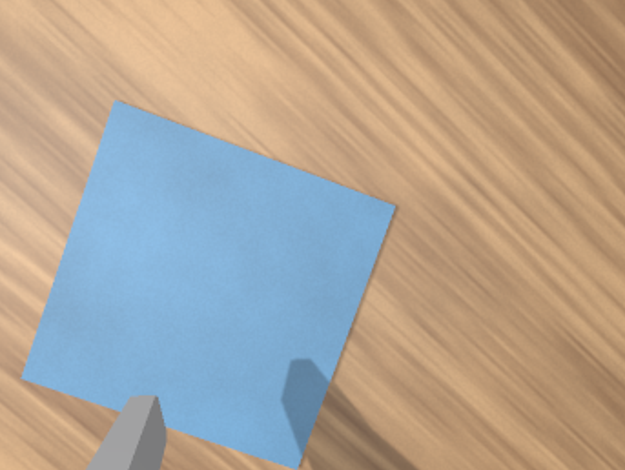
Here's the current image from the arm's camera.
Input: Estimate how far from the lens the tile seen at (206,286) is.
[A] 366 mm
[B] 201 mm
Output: B
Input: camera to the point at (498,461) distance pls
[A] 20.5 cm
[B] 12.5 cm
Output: A
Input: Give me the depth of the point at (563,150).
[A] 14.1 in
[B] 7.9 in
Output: B
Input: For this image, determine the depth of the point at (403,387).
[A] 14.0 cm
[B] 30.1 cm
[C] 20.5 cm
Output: C
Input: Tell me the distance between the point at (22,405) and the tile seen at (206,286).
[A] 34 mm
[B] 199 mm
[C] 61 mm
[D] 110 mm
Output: C
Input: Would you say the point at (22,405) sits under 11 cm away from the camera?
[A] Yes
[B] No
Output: B
